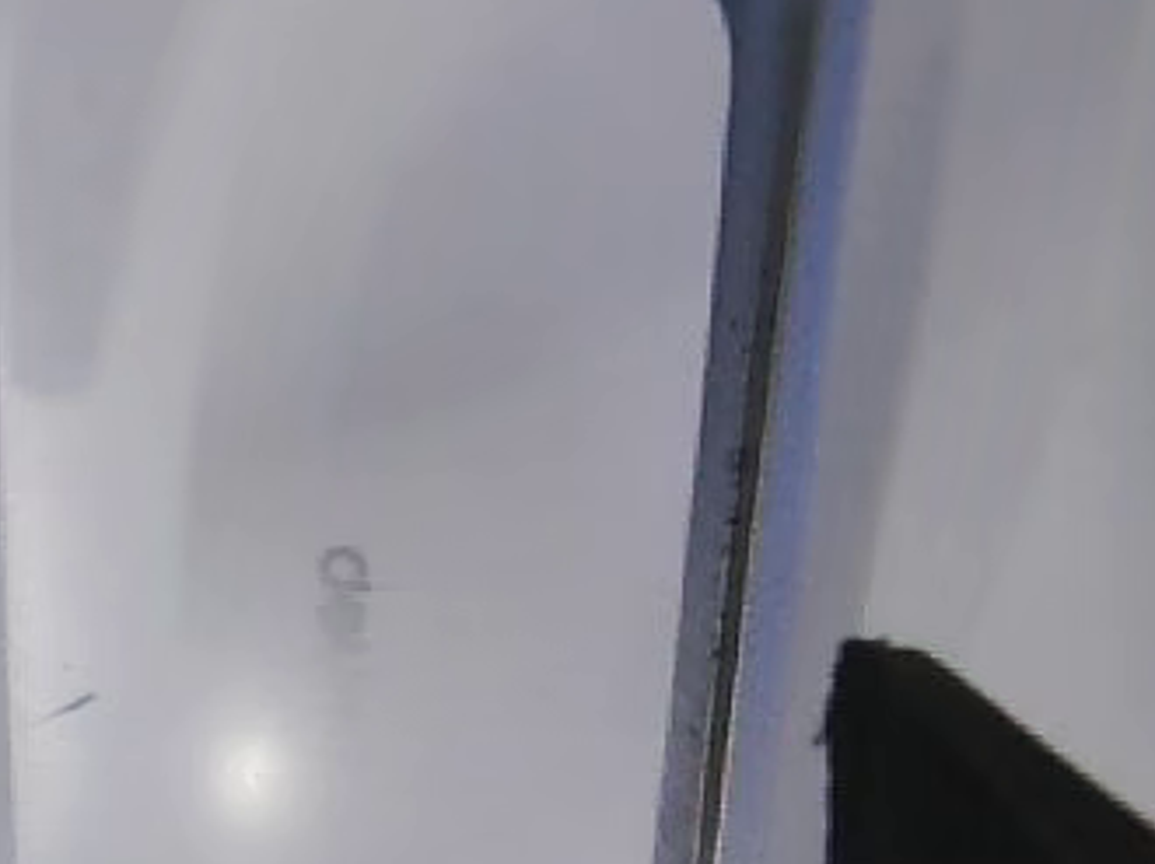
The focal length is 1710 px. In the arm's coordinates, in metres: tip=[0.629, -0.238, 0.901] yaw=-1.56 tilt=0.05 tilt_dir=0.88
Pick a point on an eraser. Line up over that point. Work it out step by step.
Eraser: at (355, 327)
Spot straight below the gripper: (372, 516)
Error right in the image ≈ -0.002 m
Error up in the image ≈ 0.018 m
Image right, in the arm's axes = (cos(yaw), sin(yaw)) = (cos(-1.56), sin(-1.56)) = (0.011, -1.000)
Image up, in the arm's axes = (-sin(yaw), cos(yaw)) = (1.000, 0.011)
Move = error right × image right + error up × image up = -0.002 × (0.011, -1.000) + 0.018 × (1.000, 0.011) = (0.018, 0.002) m
Goal = tip + move = (0.629, -0.238) + (0.018, 0.002) = (0.647, -0.236) m
Distance to move = √(0.018² + 0.002²) = 0.018 m
Lined up before the move (within 0.02 m)? 0.018 < 0.02, so yes
